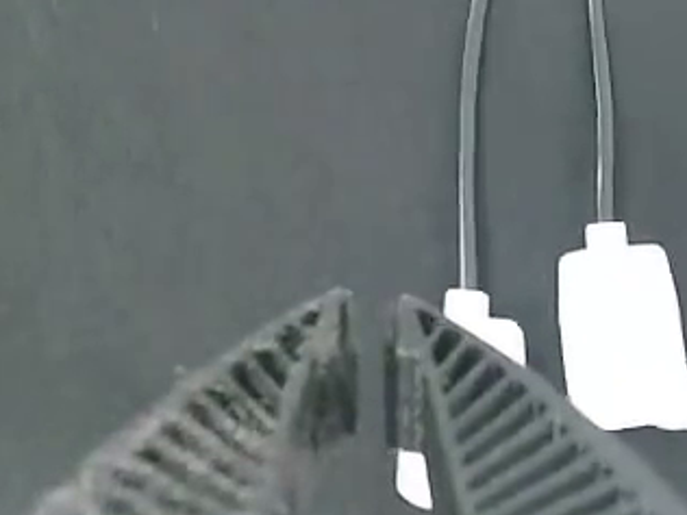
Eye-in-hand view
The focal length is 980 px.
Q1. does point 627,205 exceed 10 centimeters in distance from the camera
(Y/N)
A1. Y.

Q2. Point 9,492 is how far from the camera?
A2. 25.7 centimeters.

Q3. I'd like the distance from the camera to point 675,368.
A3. 28.6 centimeters.

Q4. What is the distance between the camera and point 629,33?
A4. 29.4 centimeters.

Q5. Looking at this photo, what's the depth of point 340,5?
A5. 28.0 centimeters.

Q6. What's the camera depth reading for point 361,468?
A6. 26.9 centimeters.

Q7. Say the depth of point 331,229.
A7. 27.5 centimeters.

